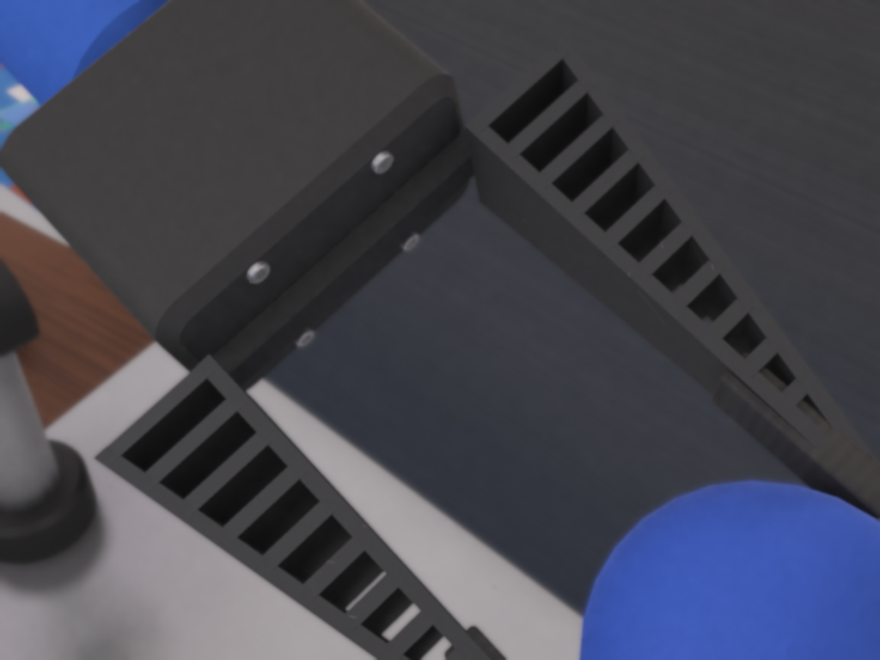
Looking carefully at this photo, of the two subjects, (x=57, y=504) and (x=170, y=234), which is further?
(x=57, y=504)

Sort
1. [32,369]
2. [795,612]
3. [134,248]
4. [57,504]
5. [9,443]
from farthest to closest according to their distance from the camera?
[32,369], [57,504], [9,443], [134,248], [795,612]

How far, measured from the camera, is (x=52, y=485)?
0.633 meters

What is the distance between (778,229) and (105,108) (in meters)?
0.549

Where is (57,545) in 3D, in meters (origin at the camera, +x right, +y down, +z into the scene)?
(-0.229, 0.129, 0.635)

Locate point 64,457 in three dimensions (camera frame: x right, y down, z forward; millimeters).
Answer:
(-232, 79, 654)

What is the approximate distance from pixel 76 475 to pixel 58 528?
34mm

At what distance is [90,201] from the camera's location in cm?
21.6

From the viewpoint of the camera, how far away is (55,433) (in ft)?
2.343

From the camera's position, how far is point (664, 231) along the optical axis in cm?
22.5

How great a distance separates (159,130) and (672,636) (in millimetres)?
141

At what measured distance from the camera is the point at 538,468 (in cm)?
103.2

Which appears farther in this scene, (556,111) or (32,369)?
(32,369)

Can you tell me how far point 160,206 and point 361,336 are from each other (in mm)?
924

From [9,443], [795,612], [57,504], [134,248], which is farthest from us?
[57,504]

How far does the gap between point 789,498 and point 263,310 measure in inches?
4.40

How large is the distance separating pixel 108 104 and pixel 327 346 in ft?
3.218

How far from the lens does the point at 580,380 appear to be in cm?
91.4

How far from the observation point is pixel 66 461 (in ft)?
2.139

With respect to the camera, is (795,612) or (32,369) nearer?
(795,612)

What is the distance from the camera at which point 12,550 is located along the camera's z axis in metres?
0.625

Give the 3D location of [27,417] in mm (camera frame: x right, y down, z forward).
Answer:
(-231, 49, 593)

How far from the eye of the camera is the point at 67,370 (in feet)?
2.481
